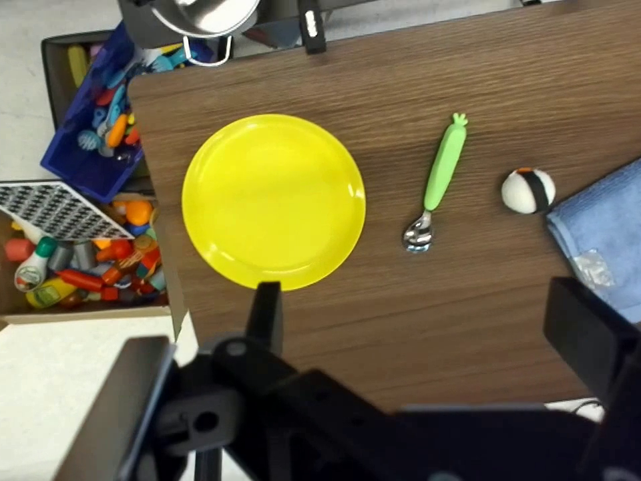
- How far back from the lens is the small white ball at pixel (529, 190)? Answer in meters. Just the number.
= 0.473
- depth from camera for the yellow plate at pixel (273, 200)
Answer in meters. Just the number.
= 0.516
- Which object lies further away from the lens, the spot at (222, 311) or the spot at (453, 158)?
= spot at (222, 311)
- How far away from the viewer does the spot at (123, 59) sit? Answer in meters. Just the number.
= 0.910
